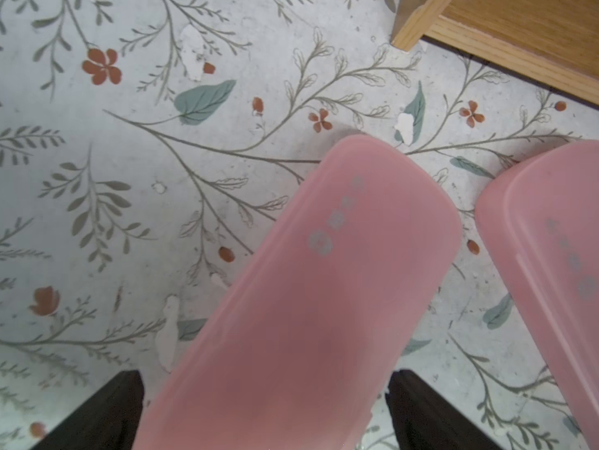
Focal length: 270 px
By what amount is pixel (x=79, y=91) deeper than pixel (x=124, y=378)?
40 millimetres.
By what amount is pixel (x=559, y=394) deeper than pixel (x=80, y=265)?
39 millimetres.
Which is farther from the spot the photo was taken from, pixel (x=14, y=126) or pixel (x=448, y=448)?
Pixel (x=14, y=126).
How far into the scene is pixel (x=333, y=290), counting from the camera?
122 millimetres.
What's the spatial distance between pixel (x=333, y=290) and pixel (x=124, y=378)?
82 millimetres.
